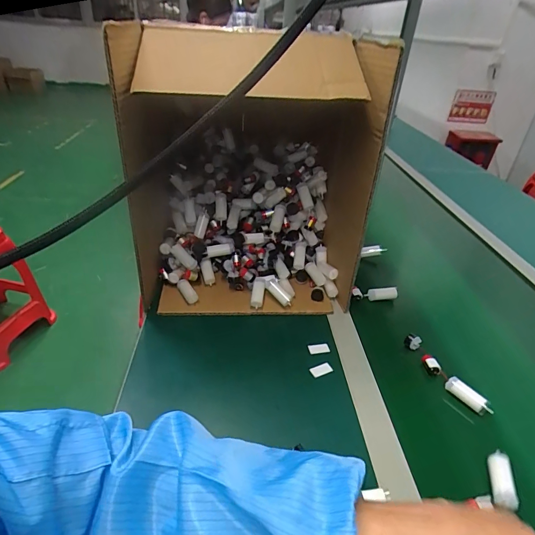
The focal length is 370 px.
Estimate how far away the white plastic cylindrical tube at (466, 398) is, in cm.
48.7
